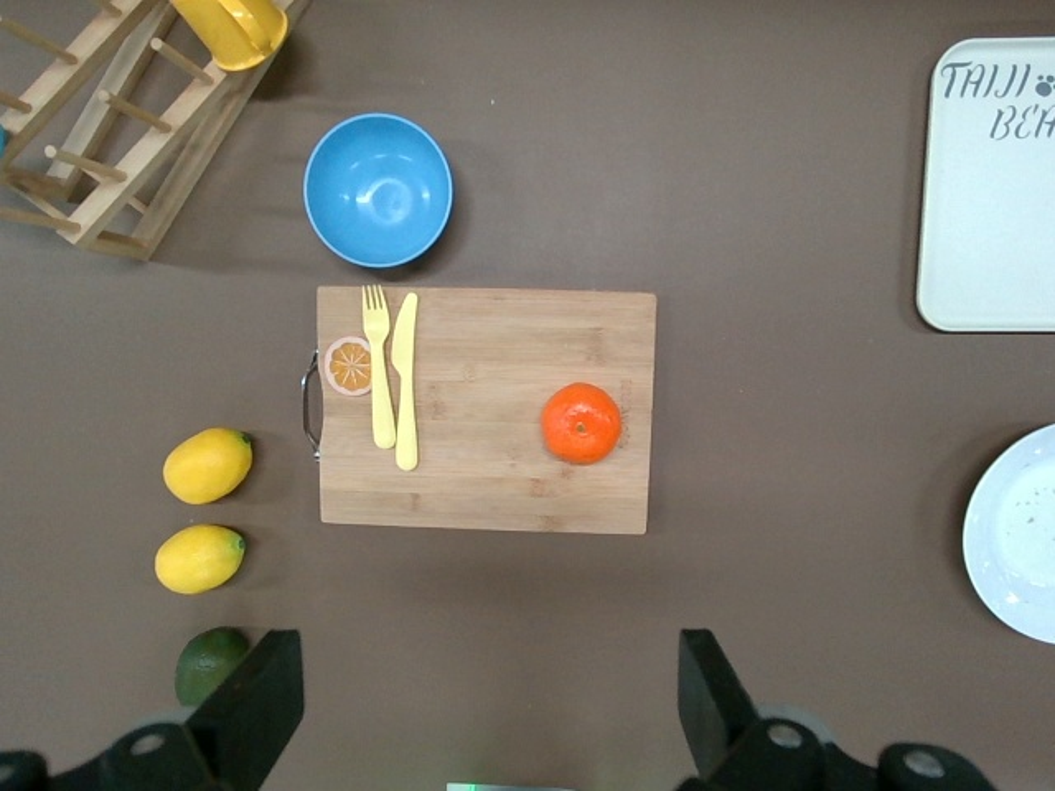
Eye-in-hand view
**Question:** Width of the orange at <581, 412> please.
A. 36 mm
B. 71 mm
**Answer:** B.

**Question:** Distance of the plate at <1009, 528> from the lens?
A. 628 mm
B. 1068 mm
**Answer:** A.

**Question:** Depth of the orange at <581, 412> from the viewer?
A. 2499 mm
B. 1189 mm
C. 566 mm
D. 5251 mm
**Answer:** C.

